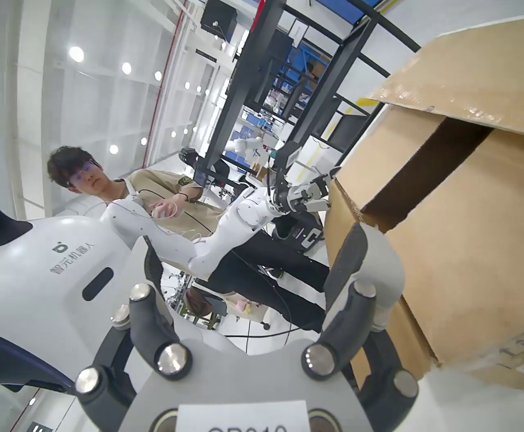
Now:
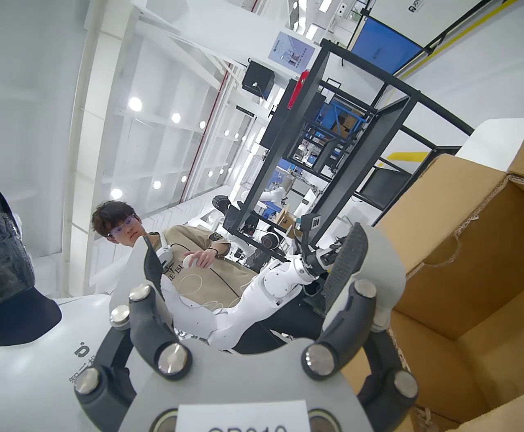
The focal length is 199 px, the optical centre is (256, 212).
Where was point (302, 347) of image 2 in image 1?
on the gripper
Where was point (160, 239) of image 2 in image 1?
[126, 186]
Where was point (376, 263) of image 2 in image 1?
on the gripper
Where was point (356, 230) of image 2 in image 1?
on the gripper
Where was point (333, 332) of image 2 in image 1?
on the gripper
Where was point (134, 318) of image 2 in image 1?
on the gripper
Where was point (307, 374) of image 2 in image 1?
on the gripper
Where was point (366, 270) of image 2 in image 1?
on the gripper
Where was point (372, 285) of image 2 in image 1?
on the gripper
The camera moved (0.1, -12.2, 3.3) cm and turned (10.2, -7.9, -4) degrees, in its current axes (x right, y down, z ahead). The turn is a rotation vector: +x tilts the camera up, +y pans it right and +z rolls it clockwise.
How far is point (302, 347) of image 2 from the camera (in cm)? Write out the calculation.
Same point in image 1: it moves with the camera, so can't triangulate
Depth by eye ≈ 6.0 cm
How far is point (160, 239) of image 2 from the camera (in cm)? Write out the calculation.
Same point in image 1: (126, 186)
Lens distortion: small
With the camera's turn undone = (126, 186) rotated by (-10.2, 7.9, 4) degrees = (164, 215)
Disparity in y = 215 − 239 = -24 px
Pixels from centre = 215 − 212 = 3 px
Depth = (focal length × move down − pixels from centre × move ahead) / disparity = (199 × (-12.2) − 3 × 3.3) / (-24) = (-2427.8 − 9.9) / (-24) = -2437.7 / (-24) = 101.6 cm
